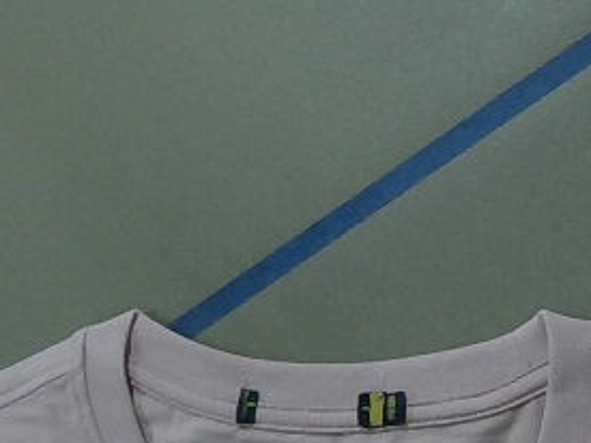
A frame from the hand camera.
Is pixel (29, 441) less than 20 centimeters away from where the picture was taken? (yes/no) no
Camera-to-pixel (123, 426) range? Tell me briefly. Depth: 37 centimeters.
Range to pixel (243, 435)? Answer in a sentence. Pixel (243, 435) sits about 35 centimeters away.
If you stretched a string from pixel (495, 115) straight to pixel (123, 426), how long would it be? Tell me briefly. Somewhere around 18 centimeters.
How far is pixel (488, 18) from me, looking through this camera? Tell me briefly. 36 centimeters or so.
Looking at this photo, what's the depth of pixel (495, 115)? Answer in a sentence. The camera is 35 centimeters from pixel (495, 115).
